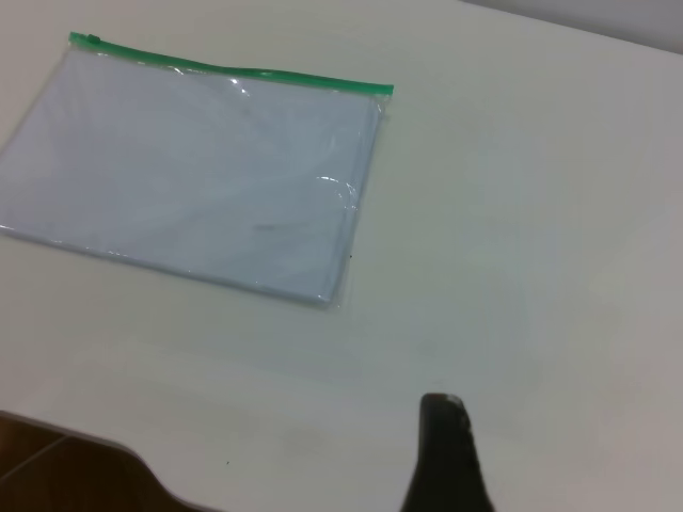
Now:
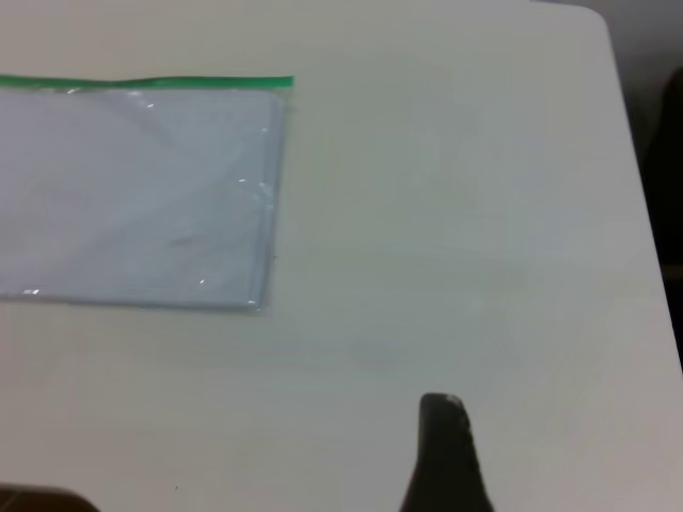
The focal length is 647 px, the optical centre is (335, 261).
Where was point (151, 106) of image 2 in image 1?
[250, 95]
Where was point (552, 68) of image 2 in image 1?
[653, 115]
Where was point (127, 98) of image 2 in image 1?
[230, 85]
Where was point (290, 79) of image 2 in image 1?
[391, 88]
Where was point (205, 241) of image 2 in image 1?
[286, 231]
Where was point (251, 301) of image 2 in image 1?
[320, 296]
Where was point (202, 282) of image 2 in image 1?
[277, 270]
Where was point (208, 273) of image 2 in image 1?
[284, 263]
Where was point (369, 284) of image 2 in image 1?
[441, 299]
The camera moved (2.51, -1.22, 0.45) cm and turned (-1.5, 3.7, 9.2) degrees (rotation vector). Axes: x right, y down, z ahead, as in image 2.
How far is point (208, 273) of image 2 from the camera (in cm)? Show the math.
Match in image 1: (284, 263)
Lens distortion: small
With the camera's turn undone = (284, 263) rotated by (1.5, -3.7, -9.2) degrees = (241, 258)
Disparity in x = 241 − 208 = 33 px
Pixels from centre = 241 − 335 = -94 px
Depth = (focal length × move right − pixels from centre × move ahead) / disparity = (647 × 2.51 − (-94) × 0.45) / 33 = (1623.97 − (-42.3)) / 33 = 1666.27 / 33 = 50.5 cm
